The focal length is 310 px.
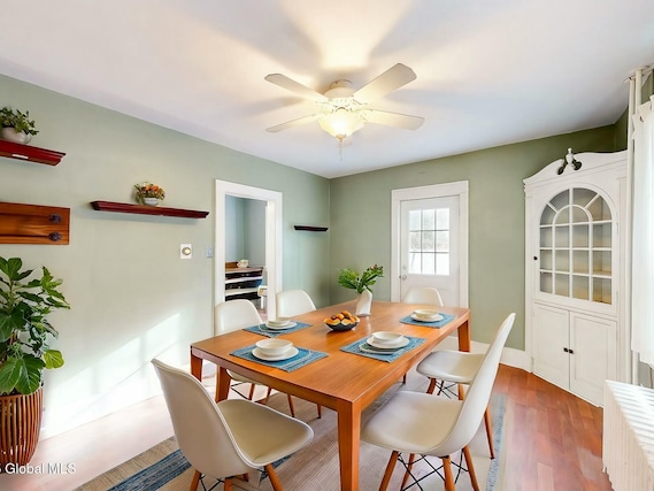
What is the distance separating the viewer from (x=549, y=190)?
3012 millimetres

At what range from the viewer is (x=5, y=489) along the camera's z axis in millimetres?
1704

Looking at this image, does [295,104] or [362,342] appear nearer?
[362,342]

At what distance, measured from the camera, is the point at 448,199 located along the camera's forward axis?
3864 mm

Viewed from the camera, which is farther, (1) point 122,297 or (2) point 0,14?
(1) point 122,297

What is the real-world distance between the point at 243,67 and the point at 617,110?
119 inches

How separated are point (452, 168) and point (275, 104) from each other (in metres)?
2.40

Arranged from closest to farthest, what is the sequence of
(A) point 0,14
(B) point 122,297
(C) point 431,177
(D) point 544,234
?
(A) point 0,14, (B) point 122,297, (D) point 544,234, (C) point 431,177

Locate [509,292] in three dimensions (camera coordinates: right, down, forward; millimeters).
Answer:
(2027, 523, 3426)

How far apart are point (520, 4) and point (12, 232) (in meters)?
3.22

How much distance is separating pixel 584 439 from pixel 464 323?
102 cm

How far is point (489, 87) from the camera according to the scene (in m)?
2.17

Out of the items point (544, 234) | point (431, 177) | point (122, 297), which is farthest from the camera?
point (431, 177)

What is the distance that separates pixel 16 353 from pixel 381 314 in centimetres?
235

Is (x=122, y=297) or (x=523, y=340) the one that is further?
(x=523, y=340)

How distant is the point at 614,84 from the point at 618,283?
149cm

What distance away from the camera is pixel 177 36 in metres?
1.65

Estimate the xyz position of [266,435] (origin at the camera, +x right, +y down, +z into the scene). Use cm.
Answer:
(-27, 85, 138)

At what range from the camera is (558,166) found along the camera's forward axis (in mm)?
2905

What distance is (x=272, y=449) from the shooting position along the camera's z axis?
1289mm

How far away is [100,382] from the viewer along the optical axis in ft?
8.04

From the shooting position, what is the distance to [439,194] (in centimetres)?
390

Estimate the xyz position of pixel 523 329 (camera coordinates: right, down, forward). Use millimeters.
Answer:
(2119, 905, 3330)
